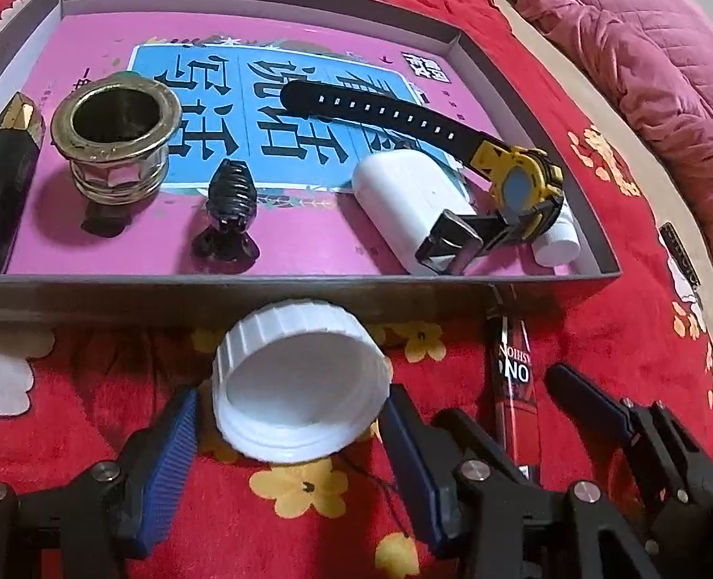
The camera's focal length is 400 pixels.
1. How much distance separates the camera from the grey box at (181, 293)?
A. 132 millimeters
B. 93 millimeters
B
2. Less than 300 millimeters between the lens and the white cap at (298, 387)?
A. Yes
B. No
A
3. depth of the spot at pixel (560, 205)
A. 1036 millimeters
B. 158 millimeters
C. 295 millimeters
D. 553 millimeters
B
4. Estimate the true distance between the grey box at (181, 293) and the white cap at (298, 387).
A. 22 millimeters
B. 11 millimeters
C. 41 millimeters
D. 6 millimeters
C
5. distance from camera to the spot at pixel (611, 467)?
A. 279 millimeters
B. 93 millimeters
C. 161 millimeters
C
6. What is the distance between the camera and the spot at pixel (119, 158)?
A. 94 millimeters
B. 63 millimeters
A
